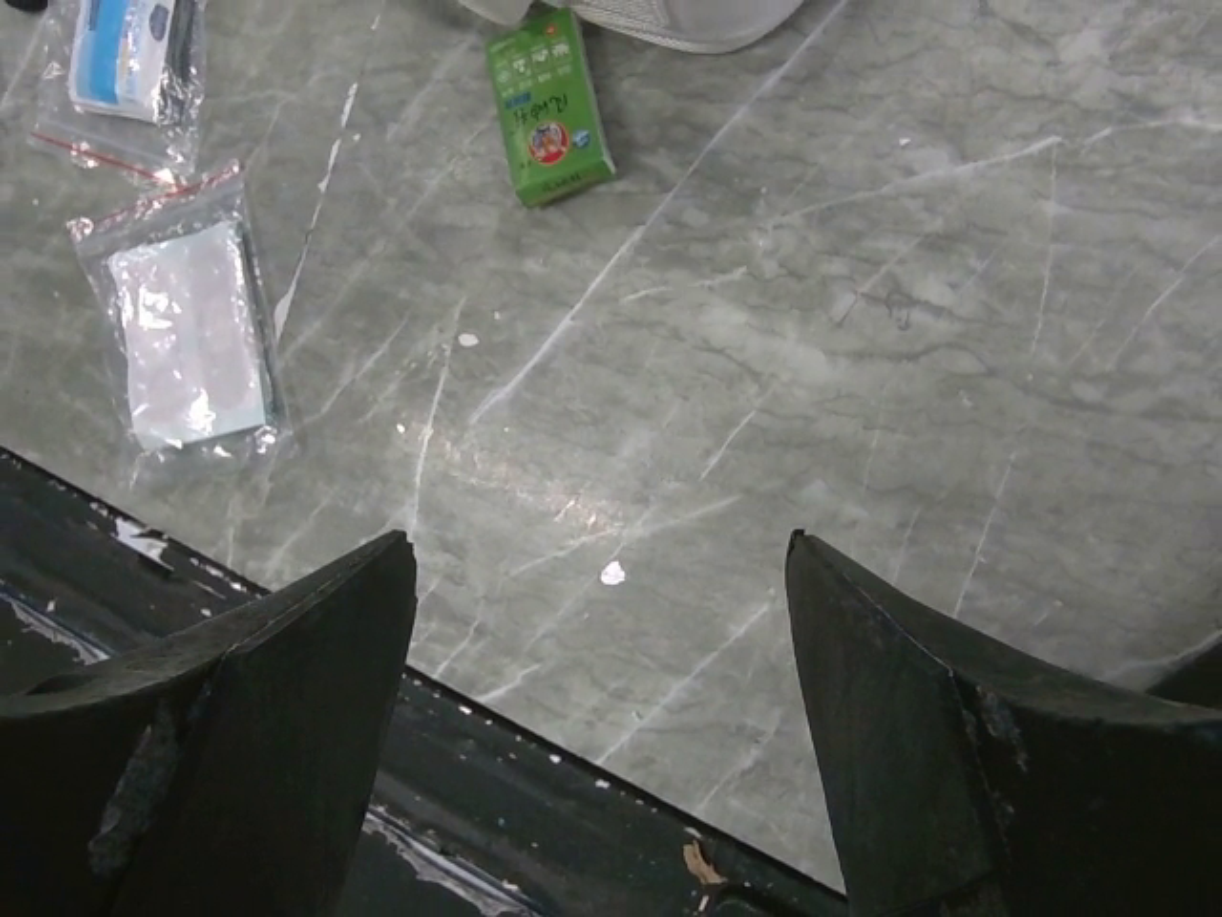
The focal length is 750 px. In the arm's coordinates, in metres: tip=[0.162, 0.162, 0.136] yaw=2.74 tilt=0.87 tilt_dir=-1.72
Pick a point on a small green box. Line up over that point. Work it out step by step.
Small green box: at (537, 62)
Going straight down, the gripper lands at: (716, 492)
Gap right in the image: about -0.059 m
Gap up in the image: about 0.152 m
Image right, in the arm's axes = (cos(yaw), sin(yaw)) = (cos(2.74), sin(2.74)) = (-0.920, 0.391)
Image up, in the arm's axes = (-sin(yaw), cos(yaw)) = (-0.391, -0.920)
Move = gap right * image right + gap up * image up = -0.059 * (-0.920, 0.391) + 0.152 * (-0.391, -0.920) = (-0.005, -0.163) m
Goal = tip + move = (0.162, 0.162) + (-0.005, -0.163) = (0.157, -0.001) m
Distance to move = sqrt((-0.005)^2 + (-0.163)^2) = 0.163 m
Already lined up (within 0.02 m)? 0.163 >= 0.02, so no
